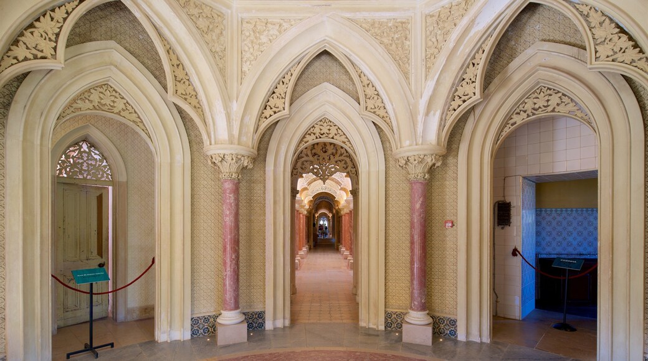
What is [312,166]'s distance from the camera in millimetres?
7781

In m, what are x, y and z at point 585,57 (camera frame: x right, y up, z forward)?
(3.37, 1.59, 5.04)

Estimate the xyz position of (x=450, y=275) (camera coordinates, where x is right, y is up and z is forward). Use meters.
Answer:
(2.00, -1.50, 6.15)

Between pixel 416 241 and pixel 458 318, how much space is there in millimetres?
1363

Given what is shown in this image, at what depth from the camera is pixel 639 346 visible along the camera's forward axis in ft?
15.2

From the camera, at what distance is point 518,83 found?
223 inches

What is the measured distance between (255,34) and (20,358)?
5.02 m

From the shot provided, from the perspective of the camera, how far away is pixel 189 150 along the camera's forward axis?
606 centimetres

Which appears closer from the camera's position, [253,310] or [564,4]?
[564,4]

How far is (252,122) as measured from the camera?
5.93 m

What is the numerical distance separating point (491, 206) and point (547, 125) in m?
2.24

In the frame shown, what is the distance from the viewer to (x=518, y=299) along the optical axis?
7.14 m

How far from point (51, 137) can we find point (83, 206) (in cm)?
277

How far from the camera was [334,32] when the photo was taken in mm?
5867

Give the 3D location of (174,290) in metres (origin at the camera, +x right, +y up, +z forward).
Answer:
(-2.27, -1.68, 5.92)

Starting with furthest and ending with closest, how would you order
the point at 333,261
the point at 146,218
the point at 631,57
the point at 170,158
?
the point at 333,261 → the point at 146,218 → the point at 170,158 → the point at 631,57

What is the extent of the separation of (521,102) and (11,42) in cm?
627

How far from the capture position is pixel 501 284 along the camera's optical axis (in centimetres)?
738

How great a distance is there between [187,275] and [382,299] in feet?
10.3

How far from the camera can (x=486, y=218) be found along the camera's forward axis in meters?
6.01

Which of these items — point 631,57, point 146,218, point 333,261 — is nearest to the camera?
point 631,57

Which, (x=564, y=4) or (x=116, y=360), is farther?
(x=116, y=360)

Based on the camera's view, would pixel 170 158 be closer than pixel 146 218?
Yes
